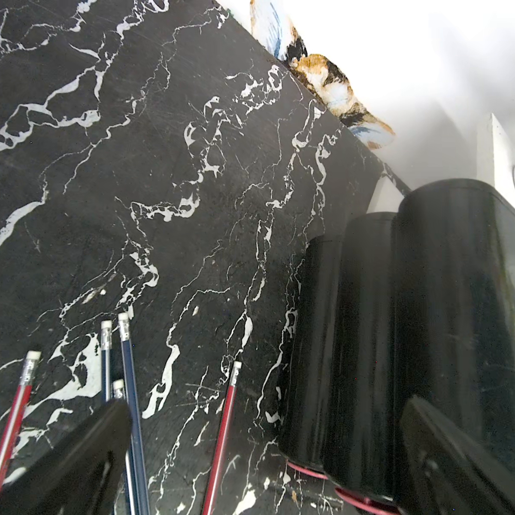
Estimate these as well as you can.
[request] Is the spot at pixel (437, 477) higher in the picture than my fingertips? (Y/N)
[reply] N
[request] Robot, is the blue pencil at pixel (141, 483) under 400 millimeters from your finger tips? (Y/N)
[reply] Y
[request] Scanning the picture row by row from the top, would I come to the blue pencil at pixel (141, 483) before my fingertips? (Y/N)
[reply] N
